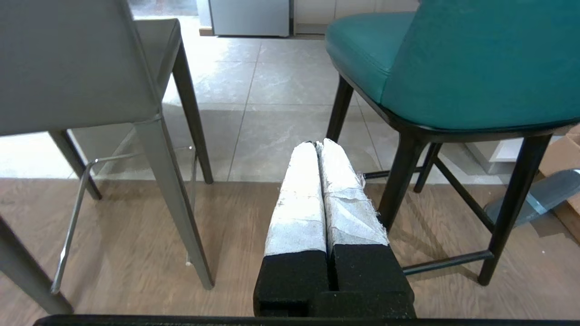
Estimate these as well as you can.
Can you tell me which is farther away, the spot at pixel [316, 251] or the spot at pixel [467, 46]?
the spot at pixel [467, 46]
Where along the depth axis is the spot at pixel [521, 266], counting from the camera, in mm?
838 mm
What is the distance between the spot at pixel [410, 200] and the spot at pixel [467, 46], measured point to point, in mm?
783 mm
What's the distance to the spot at pixel [410, 200] from the camera position, in mm?
1030 mm
How far into the scene is the spot at pixel [467, 80], counting from the camera, in mm?
348 mm
